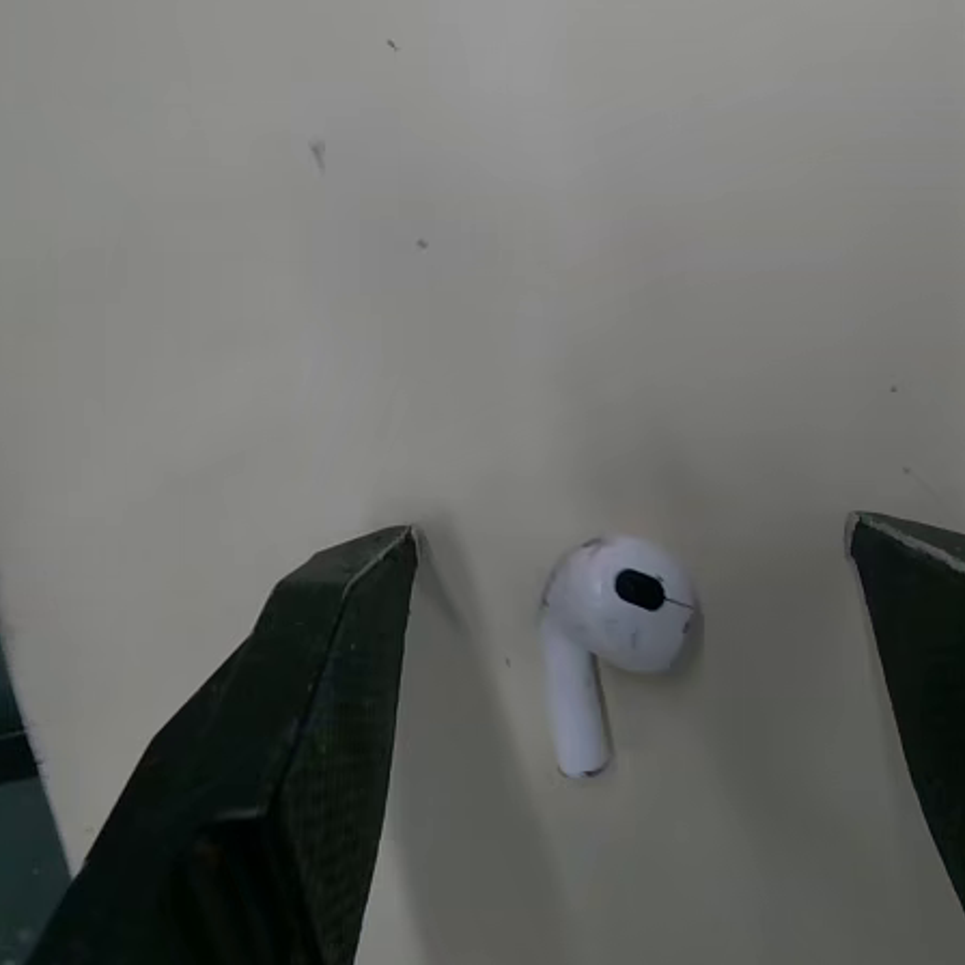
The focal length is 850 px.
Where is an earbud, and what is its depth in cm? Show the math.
Position in the image: (617, 599)
Edge pixels: (549, 714), (659, 547)
Size in pixels = √((659 - 549)² + (714 - 547)²) = 200 px
True size ≈ 2.5 cm
Depth = focal length · true size / size in pixels = 850 · 2.5 / 200 = 10.6 cm
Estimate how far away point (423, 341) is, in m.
0.10
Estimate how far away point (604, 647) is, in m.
0.10
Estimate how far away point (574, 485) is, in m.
0.10
